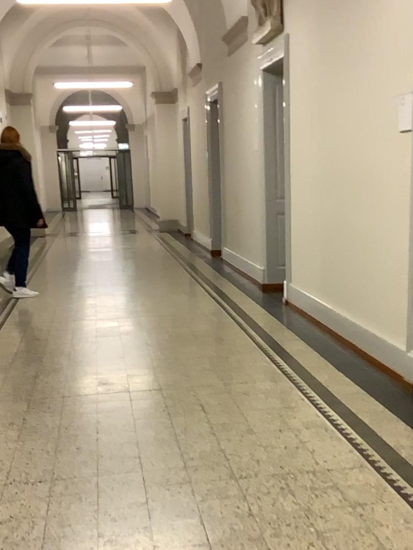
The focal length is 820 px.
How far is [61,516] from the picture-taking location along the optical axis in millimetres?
3180

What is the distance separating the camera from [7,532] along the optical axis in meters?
3.06

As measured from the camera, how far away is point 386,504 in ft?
10.4

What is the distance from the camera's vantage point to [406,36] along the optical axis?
467cm

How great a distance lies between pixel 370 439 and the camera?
13.0 feet

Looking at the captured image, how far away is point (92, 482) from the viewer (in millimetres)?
3534

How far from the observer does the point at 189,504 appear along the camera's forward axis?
325cm

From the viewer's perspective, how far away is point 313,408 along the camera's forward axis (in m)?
4.51

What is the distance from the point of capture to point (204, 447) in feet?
12.9
